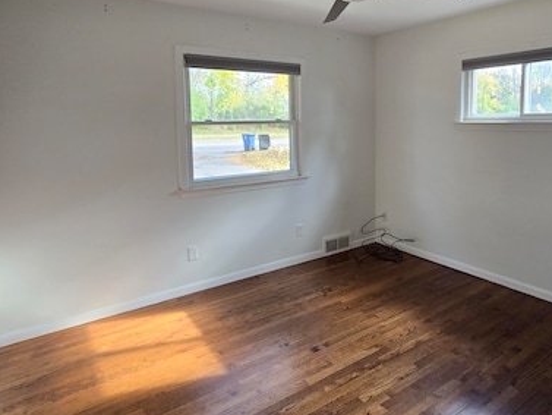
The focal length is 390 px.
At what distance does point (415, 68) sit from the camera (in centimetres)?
364

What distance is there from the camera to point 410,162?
3.91 metres

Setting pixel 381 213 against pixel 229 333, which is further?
pixel 381 213

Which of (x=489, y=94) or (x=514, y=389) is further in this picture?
(x=489, y=94)

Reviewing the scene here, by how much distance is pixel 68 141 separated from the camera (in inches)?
112

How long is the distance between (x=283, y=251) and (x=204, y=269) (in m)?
0.79

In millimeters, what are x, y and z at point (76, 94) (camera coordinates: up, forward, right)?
(798, 2803, -1345)

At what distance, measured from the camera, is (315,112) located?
12.5 ft

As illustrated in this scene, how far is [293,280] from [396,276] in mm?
935

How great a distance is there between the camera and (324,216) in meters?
4.12

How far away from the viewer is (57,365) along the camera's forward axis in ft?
8.72

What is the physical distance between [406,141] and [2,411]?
3.59 m

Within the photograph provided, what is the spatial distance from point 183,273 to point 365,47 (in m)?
2.88

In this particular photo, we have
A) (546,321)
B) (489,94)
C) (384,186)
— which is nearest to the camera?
(546,321)

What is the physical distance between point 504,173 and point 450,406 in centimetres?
194

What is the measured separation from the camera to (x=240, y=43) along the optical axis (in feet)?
10.8

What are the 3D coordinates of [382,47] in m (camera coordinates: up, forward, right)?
(1.74, 3.95, 1.17)

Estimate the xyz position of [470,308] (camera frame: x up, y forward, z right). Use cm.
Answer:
(-75, 292, 149)

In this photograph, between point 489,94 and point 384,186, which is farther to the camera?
point 384,186

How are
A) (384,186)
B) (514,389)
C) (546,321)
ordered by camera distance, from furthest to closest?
(384,186), (546,321), (514,389)

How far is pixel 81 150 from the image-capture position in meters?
2.90

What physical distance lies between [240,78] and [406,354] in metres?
2.51

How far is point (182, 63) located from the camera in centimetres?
308
